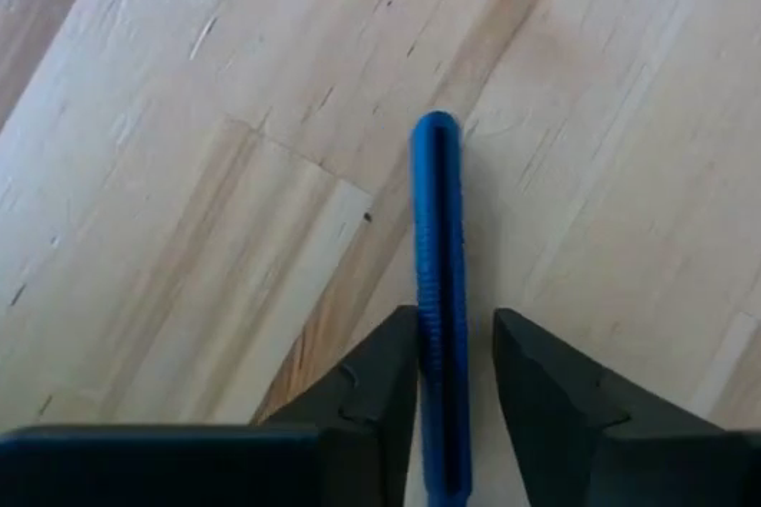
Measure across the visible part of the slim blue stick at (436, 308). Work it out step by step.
Actual span ≈ 1.0 cm
Opposite edges: (418, 309), (466, 308)
Span in pixels = √((466 − 418)² + (309 − 308)²) = 48 px
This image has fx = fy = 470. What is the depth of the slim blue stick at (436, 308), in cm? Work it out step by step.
Depth = focal length × actual span ÷ span in pixels = 470 × 1.0 ÷ 48 = 9.8 cm
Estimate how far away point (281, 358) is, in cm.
11.1
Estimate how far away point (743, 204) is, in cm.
11.0
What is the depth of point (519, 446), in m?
0.086
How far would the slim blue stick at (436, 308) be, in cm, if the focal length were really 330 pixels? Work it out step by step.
Depth = focal length × actual span ÷ span in pixels = 330 × 1.0 ÷ 48 = 6.9 cm
